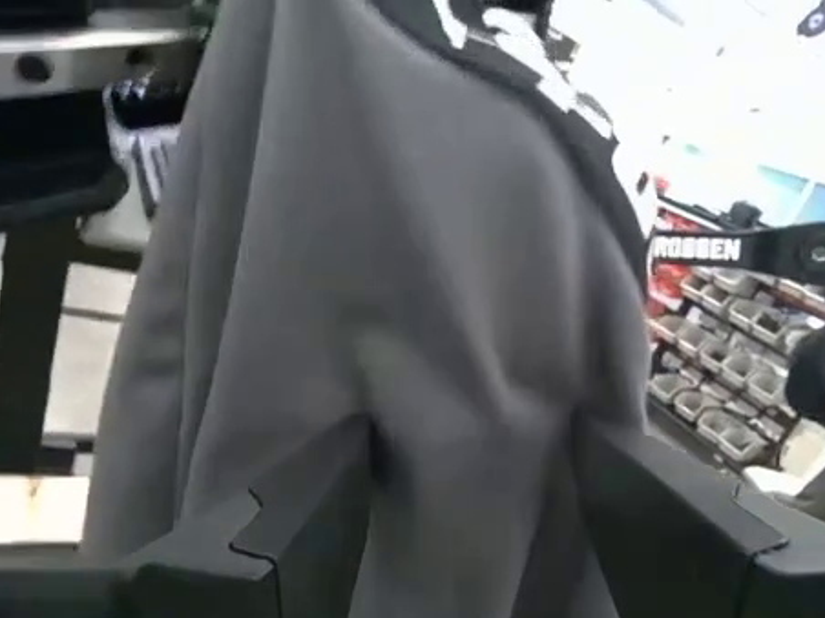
Which horizontal and vertical shift centers the end effector on the grey sweatshirt near (369,274) in centimetres? Count right and down as positive.

(-2, -3)

